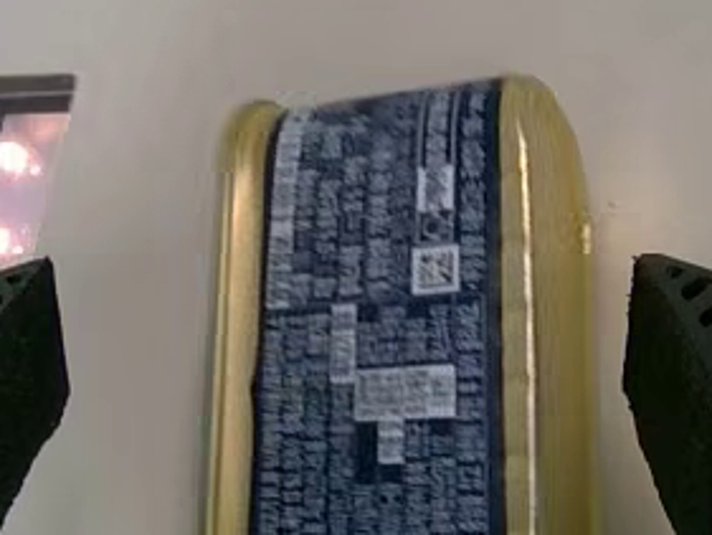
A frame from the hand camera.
- pixel (158, 417) range from camera: 9.4 in
- distance between pixel (163, 318) and pixel (234, 92): 2.4 in
- pixel (257, 29) distance from lens: 10.2 in
- pixel (624, 515) camera distance: 7.5 in
- pixel (79, 531) camera depth: 9.4 in
